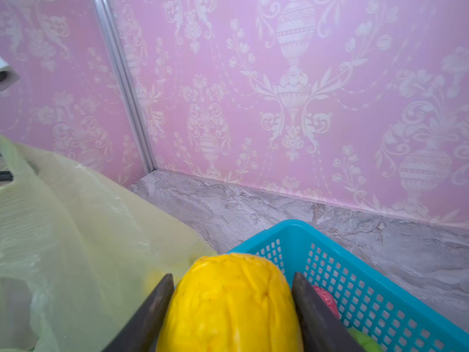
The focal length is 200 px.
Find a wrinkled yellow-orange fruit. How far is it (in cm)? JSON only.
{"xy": [230, 311], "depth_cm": 6.5}
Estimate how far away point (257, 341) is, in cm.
6.2
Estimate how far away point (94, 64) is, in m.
0.642
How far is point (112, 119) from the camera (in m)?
0.719
